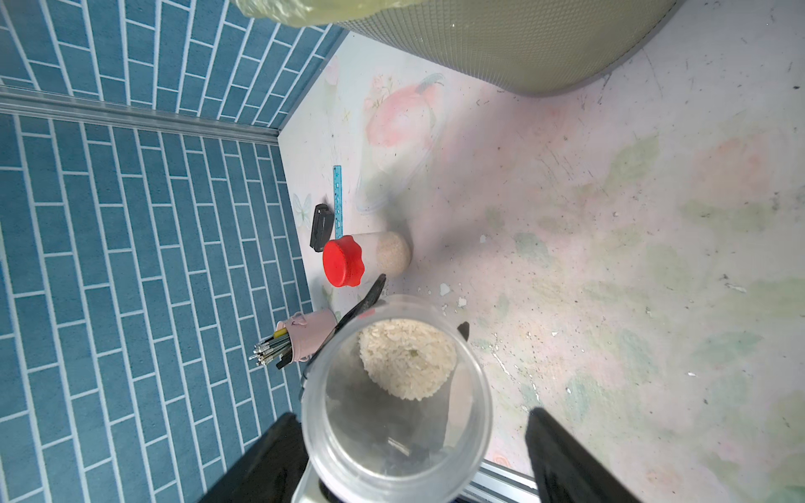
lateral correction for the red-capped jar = left
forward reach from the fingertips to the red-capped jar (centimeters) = 30.3
